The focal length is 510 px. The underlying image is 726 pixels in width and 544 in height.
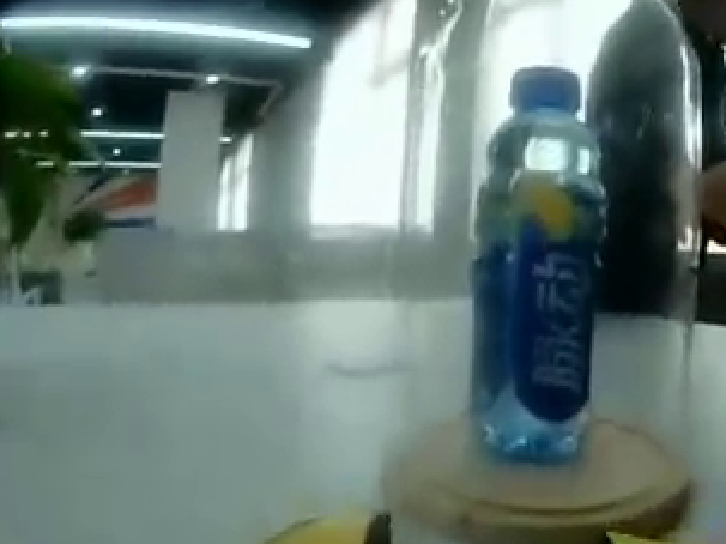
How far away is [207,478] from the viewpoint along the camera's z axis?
26.7 cm

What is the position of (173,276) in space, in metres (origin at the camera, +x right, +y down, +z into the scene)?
(-0.433, 0.005, 1.092)

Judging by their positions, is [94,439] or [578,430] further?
[94,439]

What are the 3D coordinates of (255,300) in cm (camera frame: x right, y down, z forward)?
(-25.1, 6.2, 115.2)

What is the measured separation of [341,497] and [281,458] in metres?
0.066

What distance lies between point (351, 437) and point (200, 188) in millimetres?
5263

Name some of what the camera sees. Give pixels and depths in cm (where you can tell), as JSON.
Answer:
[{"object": "blue Mizone bottle", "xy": [540, 272], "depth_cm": 23.2}, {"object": "cover", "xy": [648, 156]}, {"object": "seated person", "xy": [717, 13]}]

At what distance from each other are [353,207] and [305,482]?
3.357 m

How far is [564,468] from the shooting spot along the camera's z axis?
0.236 m

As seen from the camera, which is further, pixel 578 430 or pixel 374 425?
pixel 374 425

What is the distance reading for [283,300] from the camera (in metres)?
1.179

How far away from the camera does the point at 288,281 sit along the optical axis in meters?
1.178

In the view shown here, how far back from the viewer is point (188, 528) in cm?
21.0

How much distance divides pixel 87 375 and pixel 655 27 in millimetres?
564

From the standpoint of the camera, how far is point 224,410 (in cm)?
39.1

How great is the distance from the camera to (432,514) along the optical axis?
214 millimetres

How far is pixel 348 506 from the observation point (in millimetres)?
236

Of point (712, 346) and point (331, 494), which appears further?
point (712, 346)
